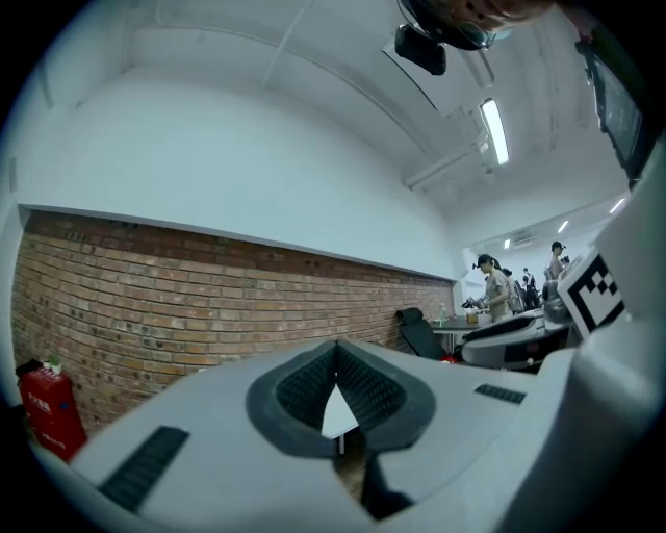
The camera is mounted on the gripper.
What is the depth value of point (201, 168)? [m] about 0.610 m
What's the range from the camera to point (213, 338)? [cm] about 63.1 cm
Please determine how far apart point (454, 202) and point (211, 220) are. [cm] about 414.5 cm
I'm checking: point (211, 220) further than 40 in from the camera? no
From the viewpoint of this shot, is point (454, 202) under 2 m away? no
